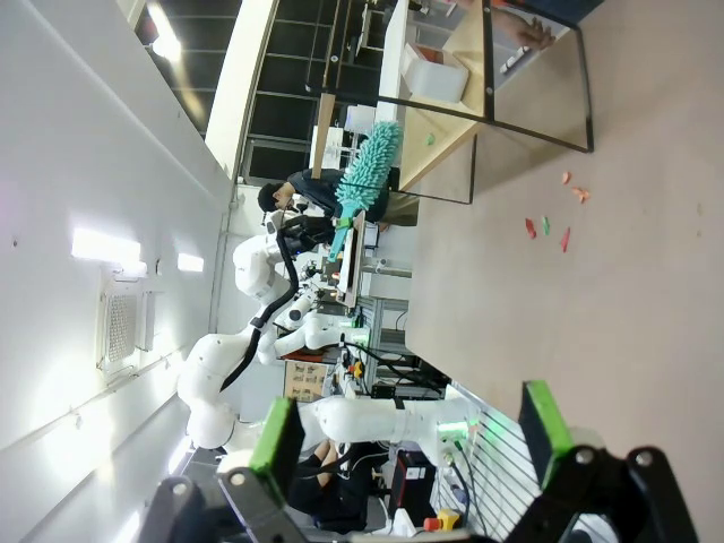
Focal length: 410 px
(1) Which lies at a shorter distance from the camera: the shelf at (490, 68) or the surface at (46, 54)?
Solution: The shelf at (490, 68).
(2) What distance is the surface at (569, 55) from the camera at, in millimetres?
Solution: 480 millimetres.
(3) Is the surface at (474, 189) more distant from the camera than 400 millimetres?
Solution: Yes.
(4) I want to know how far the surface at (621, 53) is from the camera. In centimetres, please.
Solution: 36.7 centimetres.
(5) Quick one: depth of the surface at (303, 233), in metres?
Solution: 0.947 metres.
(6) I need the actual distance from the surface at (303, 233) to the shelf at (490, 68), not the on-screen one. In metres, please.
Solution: 0.615 metres.
